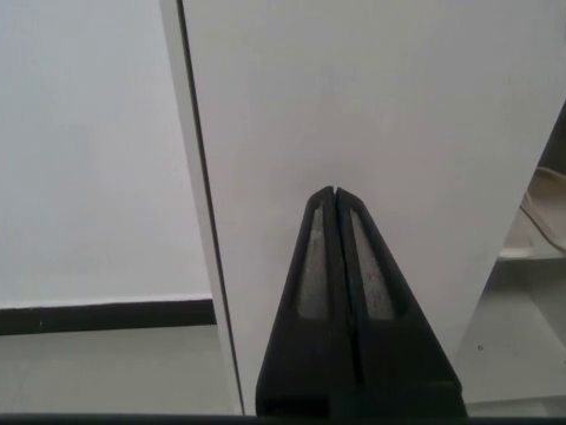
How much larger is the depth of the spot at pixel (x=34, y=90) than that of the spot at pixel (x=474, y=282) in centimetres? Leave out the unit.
15

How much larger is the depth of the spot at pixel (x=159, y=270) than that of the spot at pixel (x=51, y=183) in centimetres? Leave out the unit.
9

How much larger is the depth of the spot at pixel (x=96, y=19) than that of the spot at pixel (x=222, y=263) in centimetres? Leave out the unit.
15

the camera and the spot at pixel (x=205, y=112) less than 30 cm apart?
Yes.

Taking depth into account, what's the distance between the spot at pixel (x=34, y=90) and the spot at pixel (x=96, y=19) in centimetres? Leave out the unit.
12

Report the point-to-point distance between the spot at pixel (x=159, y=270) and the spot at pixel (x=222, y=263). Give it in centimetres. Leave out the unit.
39

